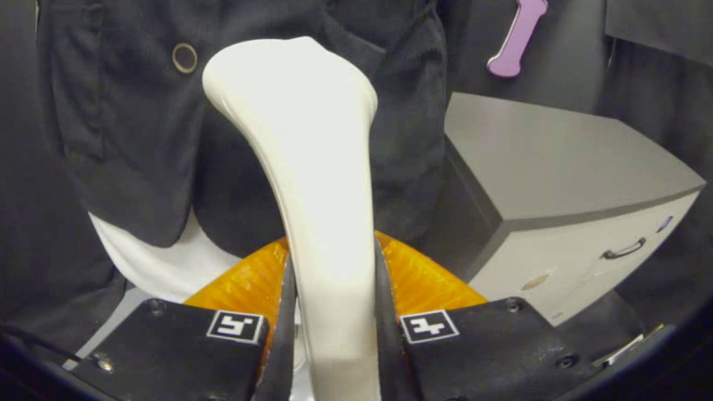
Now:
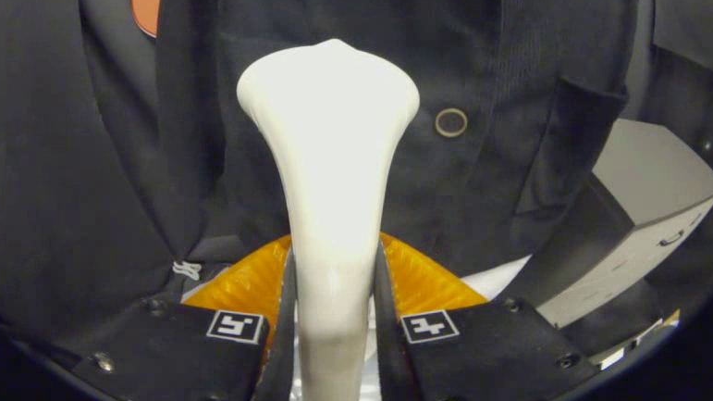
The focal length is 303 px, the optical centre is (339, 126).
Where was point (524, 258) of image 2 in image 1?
hidden
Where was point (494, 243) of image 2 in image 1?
hidden
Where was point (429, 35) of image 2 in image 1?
out of view
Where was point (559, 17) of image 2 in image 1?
out of view
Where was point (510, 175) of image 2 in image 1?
hidden
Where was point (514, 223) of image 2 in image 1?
hidden
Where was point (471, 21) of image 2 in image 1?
out of view
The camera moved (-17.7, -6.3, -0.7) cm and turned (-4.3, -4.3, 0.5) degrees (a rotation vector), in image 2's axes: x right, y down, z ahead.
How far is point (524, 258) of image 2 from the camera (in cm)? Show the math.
In image 1: hidden, so can't triangulate
Estimated depth ≈ 27.4 cm
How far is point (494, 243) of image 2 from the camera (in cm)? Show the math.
In image 1: hidden, so can't triangulate
Estimated depth ≈ 25.2 cm
